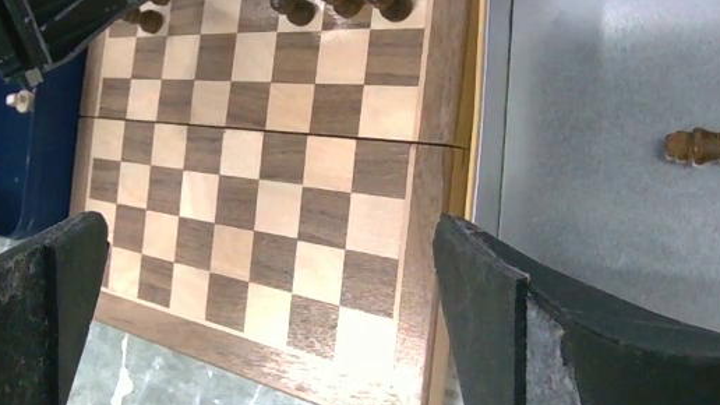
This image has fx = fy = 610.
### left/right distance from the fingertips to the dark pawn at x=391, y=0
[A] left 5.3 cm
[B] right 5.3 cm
B

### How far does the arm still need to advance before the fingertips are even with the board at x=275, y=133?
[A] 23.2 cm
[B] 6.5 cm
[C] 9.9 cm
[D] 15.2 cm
D

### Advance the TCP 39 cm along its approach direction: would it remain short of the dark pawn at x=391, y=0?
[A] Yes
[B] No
B

